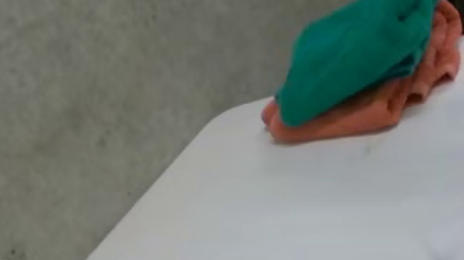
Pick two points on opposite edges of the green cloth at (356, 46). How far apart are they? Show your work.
True span ≈ 19.3 cm
Edges: (285, 80), (433, 10)
Apparent span = √((433 − 285)² + (80 − 10)²) = 164 px
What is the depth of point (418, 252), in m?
0.407
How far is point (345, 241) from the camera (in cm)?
46.3
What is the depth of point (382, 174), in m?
0.522
